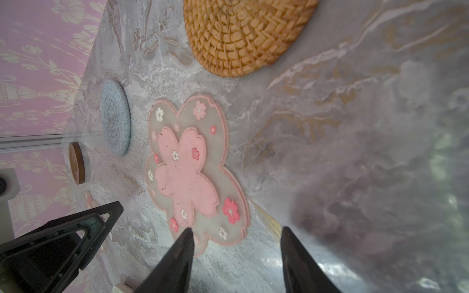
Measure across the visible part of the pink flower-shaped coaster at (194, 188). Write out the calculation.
Actual span ~ 12.0 cm
Opposite edges: (175, 107), (208, 238)
Apparent span = sqrt((208 - 175)**2 + (238 - 107)**2) = 135 px
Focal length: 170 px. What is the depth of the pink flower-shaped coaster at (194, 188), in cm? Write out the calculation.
Distance from the camera = focal length * actual span / apparent span = 170 * 12.0 / 135 = 15.1 cm
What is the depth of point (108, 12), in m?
0.23
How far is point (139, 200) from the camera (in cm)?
24.1
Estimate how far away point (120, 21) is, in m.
0.21
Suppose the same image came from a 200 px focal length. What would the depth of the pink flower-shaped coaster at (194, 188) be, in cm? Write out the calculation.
Distance from the camera = focal length * actual span / apparent span = 200 * 12.0 / 135 = 17.8 cm
